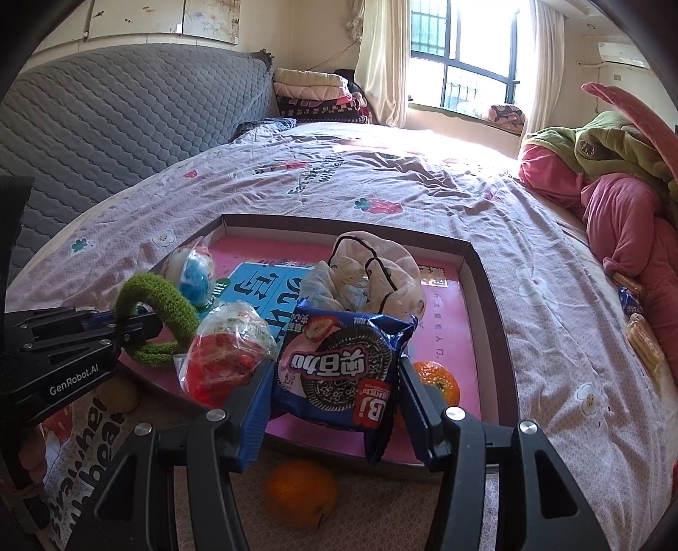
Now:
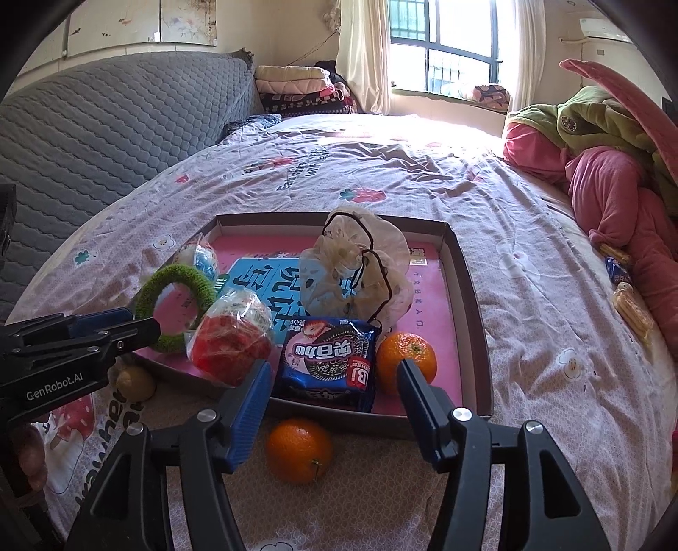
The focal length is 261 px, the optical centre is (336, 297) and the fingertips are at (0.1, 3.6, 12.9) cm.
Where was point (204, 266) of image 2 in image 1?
[195, 276]
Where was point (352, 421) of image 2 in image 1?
[359, 462]
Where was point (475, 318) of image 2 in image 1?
[501, 349]
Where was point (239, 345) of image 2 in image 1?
[242, 368]
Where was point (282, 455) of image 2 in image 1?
[279, 499]
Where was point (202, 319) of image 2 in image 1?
[194, 337]
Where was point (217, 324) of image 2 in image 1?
[212, 344]
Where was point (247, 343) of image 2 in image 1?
[251, 366]
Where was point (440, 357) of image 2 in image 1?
[460, 390]
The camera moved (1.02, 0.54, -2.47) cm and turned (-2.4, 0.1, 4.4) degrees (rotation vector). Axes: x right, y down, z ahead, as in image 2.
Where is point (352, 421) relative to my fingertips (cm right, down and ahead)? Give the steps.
Match in image 1: (359, 462)
Lens distortion: too large to triangulate
Estimated depth ≈ 12.9 cm
Right of the camera ≈ 0.9 cm
Down from the camera ≈ 6.7 cm
Offset = (right, down, depth) - fingertips = (0.9, 6.7, 12.9) - (0.1, 3.6, 12.9) = (0.8, 3.1, 0.0) cm
Between the fingers? no
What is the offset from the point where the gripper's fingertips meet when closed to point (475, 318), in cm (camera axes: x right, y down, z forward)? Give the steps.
Match in image 1: (501, 349)
Lens distortion: too large to triangulate
Estimated depth ≈ 17.2 cm
Right of the camera ≈ 10.2 cm
Down from the camera ≈ 1.5 cm
Offset = (right, down, depth) - fingertips = (10.2, 1.5, 17.2) - (0.1, 3.6, 12.9) = (10.1, -2.1, 4.3) cm
Between the fingers? no
